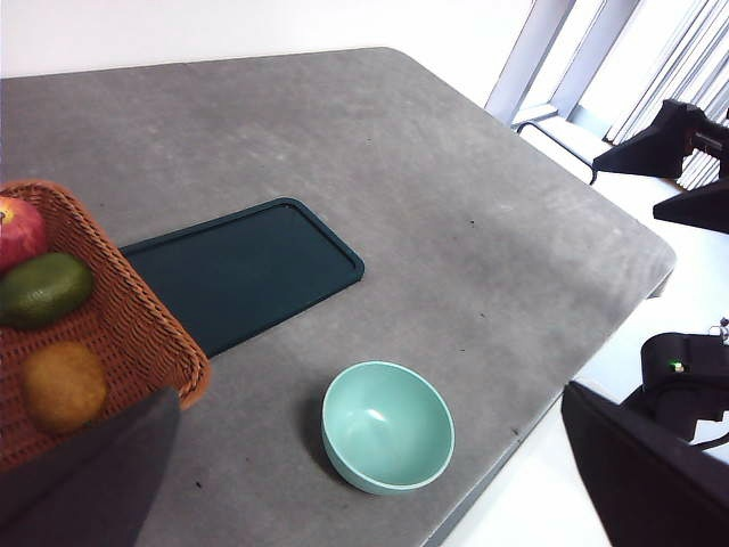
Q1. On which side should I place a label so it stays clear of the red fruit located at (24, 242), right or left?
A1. Right

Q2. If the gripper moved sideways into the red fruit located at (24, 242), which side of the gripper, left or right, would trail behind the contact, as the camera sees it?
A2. Right

